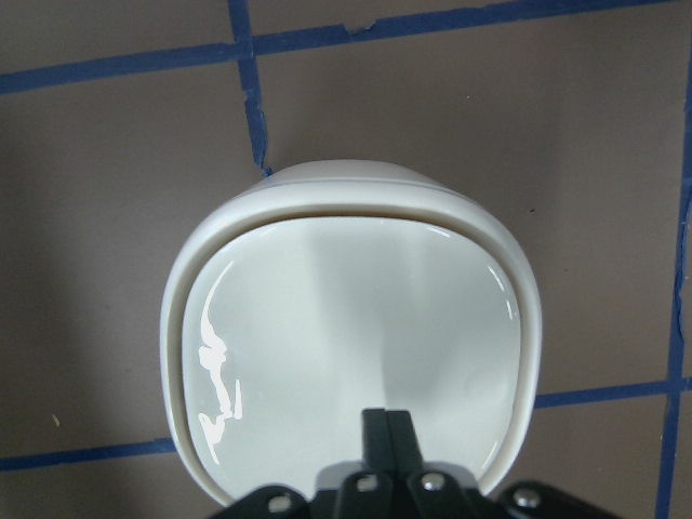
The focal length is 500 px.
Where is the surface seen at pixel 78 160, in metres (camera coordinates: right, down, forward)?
(-0.152, -0.056, 0.283)

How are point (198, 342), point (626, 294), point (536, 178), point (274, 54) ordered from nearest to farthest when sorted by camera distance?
point (198, 342)
point (274, 54)
point (536, 178)
point (626, 294)

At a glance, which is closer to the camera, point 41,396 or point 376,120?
point 376,120

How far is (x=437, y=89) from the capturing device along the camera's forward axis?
10.89 inches

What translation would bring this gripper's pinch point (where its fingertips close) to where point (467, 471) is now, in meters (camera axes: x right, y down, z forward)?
(0.029, 0.015, 0.012)

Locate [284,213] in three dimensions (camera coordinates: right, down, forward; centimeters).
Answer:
(-2.0, -1.5, 15.9)

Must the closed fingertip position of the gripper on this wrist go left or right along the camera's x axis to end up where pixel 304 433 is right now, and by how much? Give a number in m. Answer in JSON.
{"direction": "left", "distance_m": 0.028}

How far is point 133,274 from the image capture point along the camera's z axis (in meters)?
0.304

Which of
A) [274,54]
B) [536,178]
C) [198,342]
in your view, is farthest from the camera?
[536,178]

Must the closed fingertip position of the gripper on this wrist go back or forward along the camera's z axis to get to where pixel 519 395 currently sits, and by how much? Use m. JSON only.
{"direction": "forward", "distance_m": 0.021}

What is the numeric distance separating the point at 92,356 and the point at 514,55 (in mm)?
310

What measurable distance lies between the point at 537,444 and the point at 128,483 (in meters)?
0.286

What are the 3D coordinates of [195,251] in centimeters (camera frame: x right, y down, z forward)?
(-5.0, -0.3, 16.4)

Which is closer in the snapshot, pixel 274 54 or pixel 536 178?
pixel 274 54

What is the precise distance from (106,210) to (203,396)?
0.163 metres

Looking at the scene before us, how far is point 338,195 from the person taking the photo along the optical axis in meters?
0.157

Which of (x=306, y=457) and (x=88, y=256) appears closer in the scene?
(x=306, y=457)

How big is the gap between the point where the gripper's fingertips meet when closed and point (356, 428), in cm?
2.5

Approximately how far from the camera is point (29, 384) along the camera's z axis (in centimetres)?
32.5

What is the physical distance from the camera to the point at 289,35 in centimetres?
26.6

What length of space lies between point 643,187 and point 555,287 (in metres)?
0.077

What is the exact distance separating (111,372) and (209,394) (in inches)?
7.08

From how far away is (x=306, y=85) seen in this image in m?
0.274

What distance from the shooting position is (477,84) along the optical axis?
10.87 inches

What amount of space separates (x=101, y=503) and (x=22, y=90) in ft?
0.911

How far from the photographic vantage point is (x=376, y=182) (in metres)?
0.161

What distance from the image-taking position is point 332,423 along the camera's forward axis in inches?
7.19
